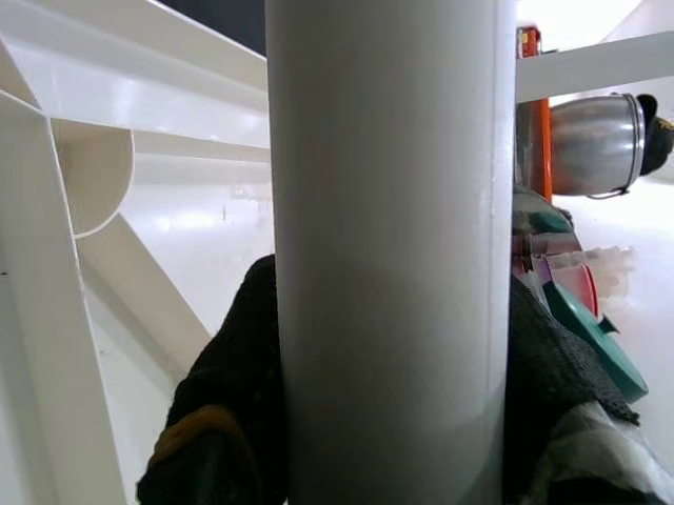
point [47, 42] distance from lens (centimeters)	15.1
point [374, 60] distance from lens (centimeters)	5.2
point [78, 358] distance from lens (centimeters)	14.4
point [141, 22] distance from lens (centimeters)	17.7
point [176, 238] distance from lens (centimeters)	21.7
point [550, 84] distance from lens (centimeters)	31.0
